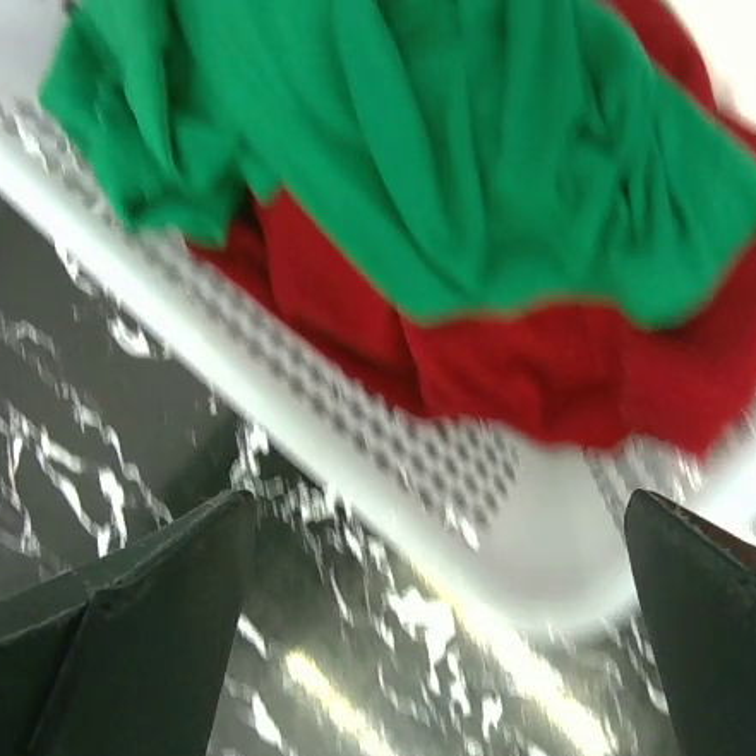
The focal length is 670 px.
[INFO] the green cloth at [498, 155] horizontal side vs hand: right
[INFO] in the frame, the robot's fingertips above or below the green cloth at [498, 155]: below
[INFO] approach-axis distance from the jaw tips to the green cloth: 11.5 centimeters
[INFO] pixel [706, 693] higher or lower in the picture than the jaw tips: lower
